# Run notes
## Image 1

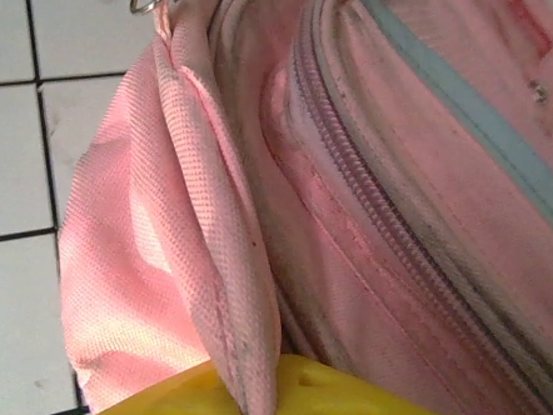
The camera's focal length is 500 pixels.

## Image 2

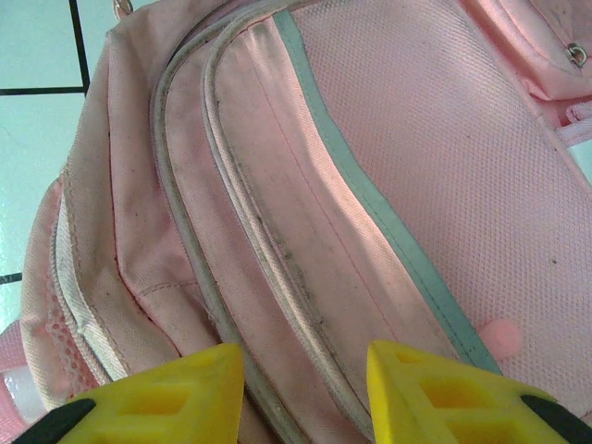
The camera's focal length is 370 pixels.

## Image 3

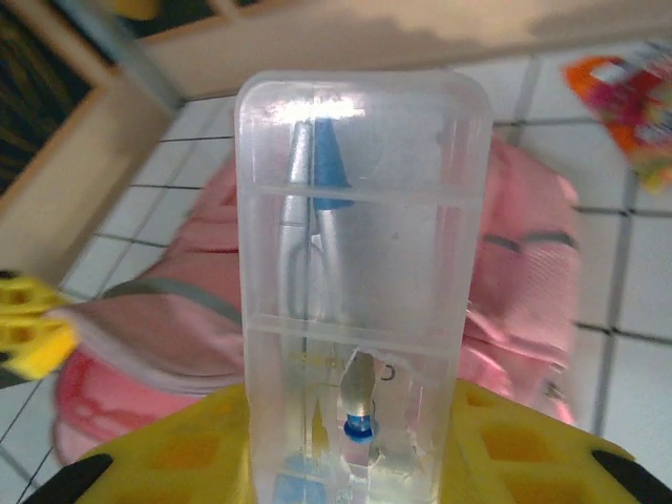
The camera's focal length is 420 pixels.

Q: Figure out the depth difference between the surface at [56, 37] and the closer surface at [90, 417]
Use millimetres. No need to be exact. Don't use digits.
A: four hundred twelve millimetres
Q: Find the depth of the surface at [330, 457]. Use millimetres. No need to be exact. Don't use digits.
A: eighty-three millimetres
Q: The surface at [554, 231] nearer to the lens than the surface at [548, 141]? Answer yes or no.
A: yes
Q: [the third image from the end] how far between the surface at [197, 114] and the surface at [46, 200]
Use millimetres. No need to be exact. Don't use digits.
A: two hundred twenty millimetres
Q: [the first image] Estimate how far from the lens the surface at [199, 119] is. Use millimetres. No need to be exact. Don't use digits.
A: ninety-four millimetres
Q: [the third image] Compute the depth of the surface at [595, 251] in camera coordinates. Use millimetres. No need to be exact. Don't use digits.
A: three hundred fourteen millimetres
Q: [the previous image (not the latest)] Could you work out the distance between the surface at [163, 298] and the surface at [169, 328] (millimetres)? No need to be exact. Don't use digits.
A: eleven millimetres
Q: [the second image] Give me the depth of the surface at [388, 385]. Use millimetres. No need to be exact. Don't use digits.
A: seventy-two millimetres
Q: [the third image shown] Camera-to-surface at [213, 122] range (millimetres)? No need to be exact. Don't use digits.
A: six hundred ninety-four millimetres
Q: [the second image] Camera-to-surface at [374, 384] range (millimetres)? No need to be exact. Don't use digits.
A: eighty-five millimetres
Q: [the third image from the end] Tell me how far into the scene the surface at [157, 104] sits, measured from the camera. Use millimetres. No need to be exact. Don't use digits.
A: one hundred three millimetres
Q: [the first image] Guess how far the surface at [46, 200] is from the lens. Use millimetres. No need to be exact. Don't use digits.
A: two hundred seventy-nine millimetres
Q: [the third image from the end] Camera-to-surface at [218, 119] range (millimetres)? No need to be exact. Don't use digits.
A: ninety-five millimetres
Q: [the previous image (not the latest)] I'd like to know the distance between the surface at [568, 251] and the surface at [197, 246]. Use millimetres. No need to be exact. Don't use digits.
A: one hundred fifty-five millimetres
